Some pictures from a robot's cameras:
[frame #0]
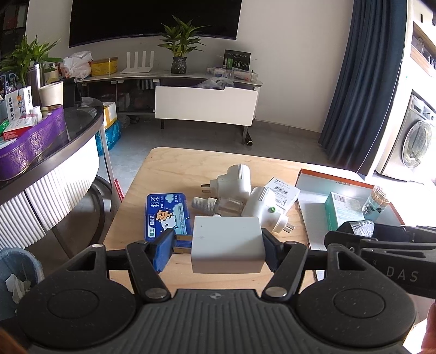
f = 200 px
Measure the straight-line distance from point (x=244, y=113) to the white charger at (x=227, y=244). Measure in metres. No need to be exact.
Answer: 1.13
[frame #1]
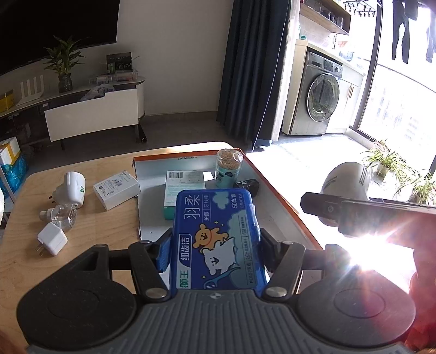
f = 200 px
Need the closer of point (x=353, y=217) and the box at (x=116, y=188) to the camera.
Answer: point (x=353, y=217)
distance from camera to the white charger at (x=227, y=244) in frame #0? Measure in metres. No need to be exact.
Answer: 0.12
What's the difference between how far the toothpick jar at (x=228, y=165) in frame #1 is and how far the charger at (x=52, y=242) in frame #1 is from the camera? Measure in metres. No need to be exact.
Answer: 0.15
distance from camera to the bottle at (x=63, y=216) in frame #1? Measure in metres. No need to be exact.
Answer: 0.26
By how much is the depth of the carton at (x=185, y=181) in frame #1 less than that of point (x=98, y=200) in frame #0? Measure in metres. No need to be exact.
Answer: 0.43
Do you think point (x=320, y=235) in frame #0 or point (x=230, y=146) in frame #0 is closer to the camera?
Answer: point (x=320, y=235) in frame #0
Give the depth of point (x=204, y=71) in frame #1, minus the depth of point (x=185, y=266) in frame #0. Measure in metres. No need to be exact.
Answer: 1.25
